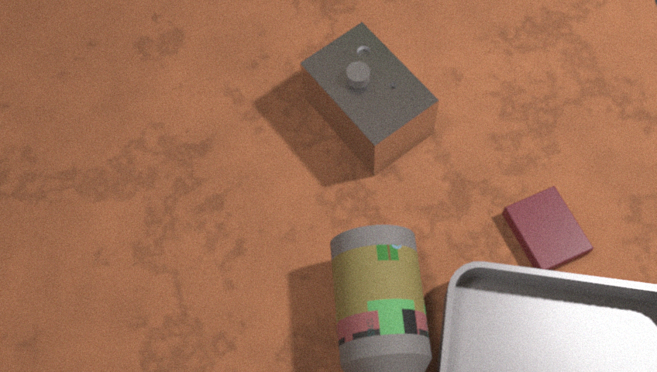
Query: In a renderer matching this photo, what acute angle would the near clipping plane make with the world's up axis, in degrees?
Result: 66
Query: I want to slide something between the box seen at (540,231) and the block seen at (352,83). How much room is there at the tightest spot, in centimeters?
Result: 9.0
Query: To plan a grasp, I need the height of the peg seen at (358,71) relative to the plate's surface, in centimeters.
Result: 1.0
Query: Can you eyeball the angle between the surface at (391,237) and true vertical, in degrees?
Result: 67
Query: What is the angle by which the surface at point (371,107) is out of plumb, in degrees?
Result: 90
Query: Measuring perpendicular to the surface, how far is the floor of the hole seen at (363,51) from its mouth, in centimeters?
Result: 0.5
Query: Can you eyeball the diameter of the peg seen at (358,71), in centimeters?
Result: 1.9
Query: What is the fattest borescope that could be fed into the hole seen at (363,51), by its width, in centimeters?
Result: 1.1
